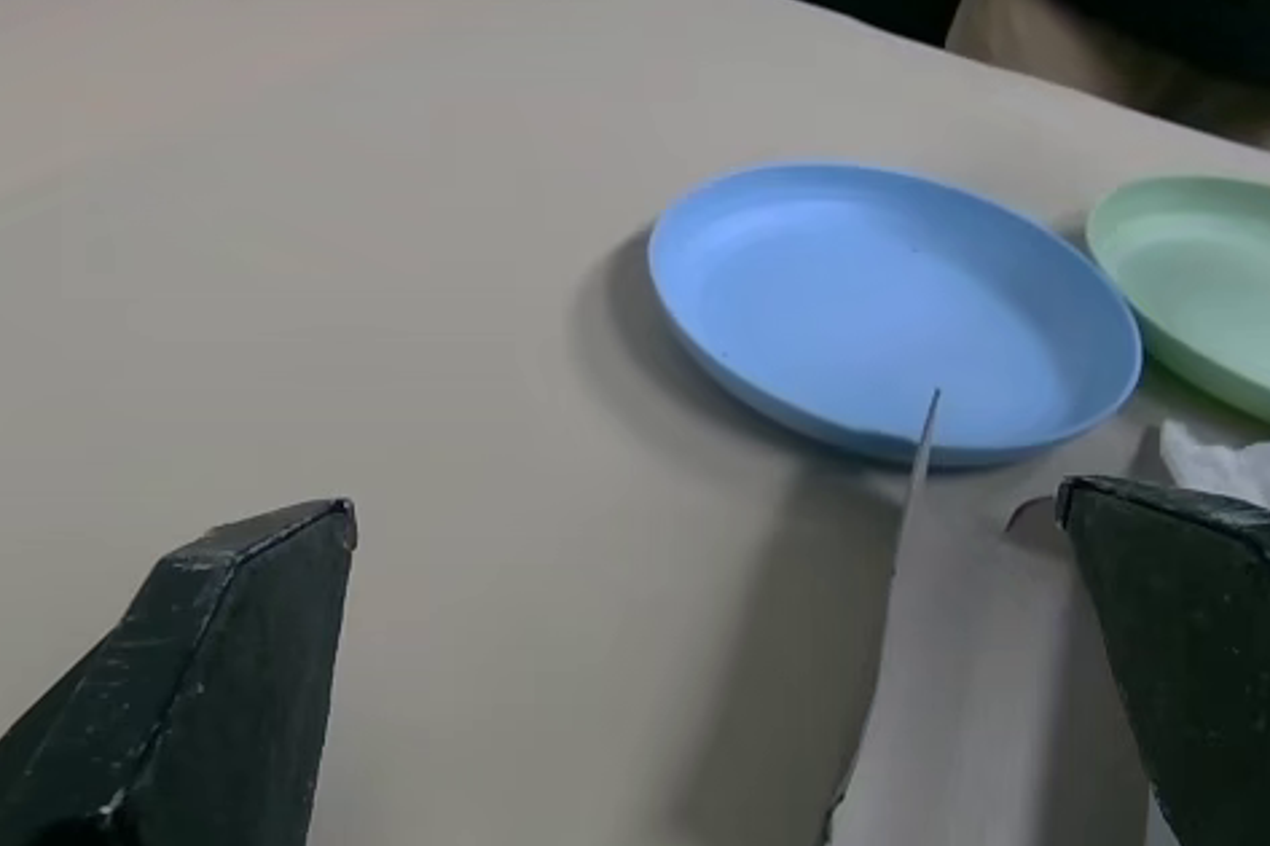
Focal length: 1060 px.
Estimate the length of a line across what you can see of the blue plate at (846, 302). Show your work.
Physical span ≈ 18.1 cm
Opposite edges: (650, 243), (1131, 388)
Span in pixels = √((1131 − 650)² + (388 − 243)²) = 502 px
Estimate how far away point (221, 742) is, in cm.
6.9
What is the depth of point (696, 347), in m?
0.37
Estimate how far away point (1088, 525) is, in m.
0.10
